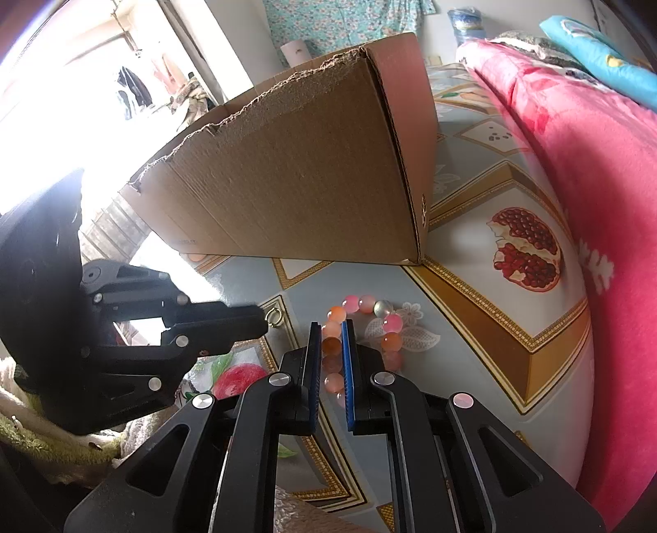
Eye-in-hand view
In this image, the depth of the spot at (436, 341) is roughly 11 cm.
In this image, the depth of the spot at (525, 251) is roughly 11 cm.
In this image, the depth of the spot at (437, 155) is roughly 20 cm.
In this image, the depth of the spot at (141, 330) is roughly 21 cm.
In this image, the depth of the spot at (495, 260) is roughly 12 cm.
